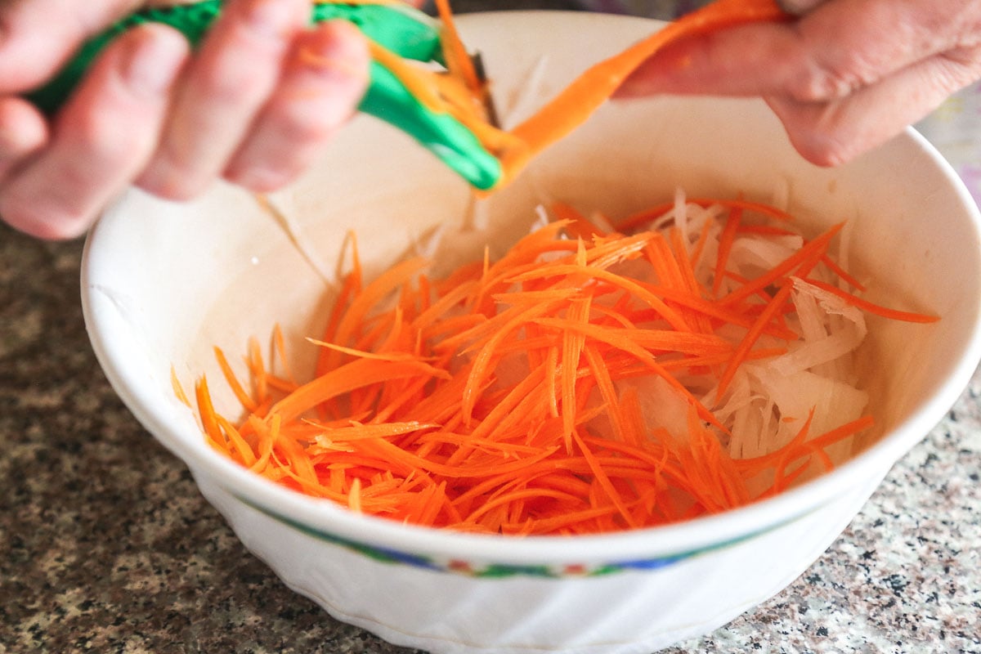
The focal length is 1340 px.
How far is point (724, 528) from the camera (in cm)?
22.9
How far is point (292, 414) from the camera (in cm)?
32.0
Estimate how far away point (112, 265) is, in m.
0.287
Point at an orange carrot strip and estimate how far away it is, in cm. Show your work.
Location: (872, 305)
Edge pixels: (804, 279), (935, 322)
Size in pixels = sqrt((935 - 804)^2 + (322 - 279)^2) = 138 px
True size ≈ 3.2 cm
Distance from the camera = focal length * true size / size in pixels = 1340 * 3.2 / 138 = 31.1 cm
